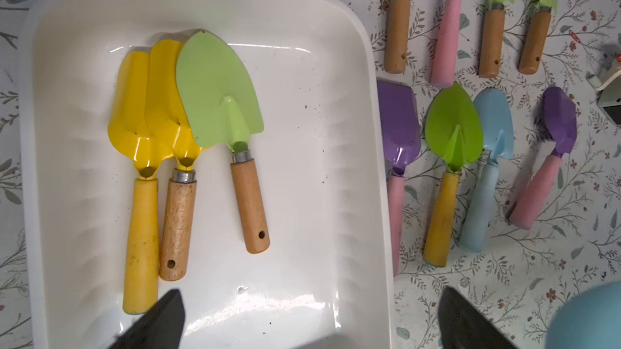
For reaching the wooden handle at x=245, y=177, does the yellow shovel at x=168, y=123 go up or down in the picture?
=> Down
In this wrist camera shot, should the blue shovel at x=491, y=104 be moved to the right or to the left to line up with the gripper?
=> Left
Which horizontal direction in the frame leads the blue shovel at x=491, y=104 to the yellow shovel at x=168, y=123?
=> Left
